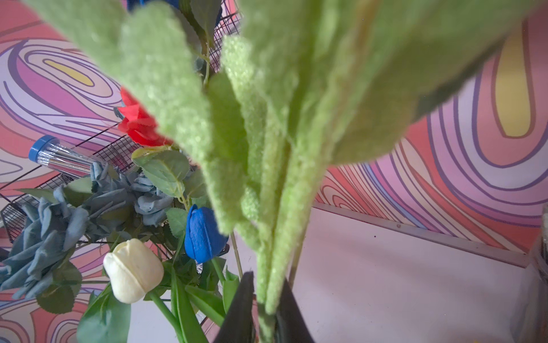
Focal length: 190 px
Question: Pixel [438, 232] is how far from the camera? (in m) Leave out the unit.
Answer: 0.372

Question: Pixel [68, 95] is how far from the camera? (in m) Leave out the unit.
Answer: 0.521

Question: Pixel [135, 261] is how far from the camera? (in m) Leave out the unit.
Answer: 0.152

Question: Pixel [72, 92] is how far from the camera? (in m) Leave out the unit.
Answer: 0.525

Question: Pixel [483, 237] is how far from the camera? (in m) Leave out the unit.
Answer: 0.326

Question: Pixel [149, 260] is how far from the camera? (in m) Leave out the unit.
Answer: 0.159

